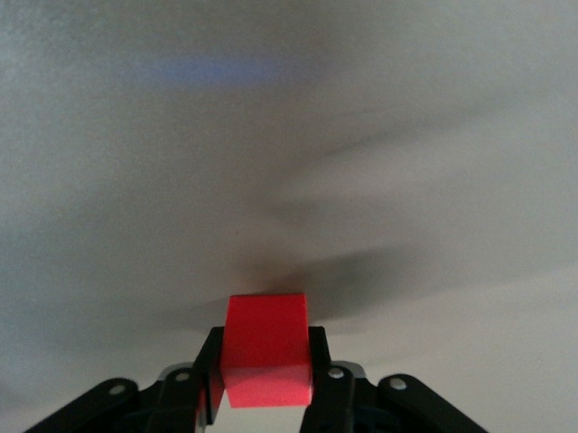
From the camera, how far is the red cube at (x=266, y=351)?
0.137 metres
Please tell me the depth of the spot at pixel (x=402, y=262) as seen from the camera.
0.153 metres
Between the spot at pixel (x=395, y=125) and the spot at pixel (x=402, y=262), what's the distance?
0.065 metres
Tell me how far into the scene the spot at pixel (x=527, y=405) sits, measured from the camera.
0.241 metres
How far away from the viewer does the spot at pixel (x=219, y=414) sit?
0.236 metres
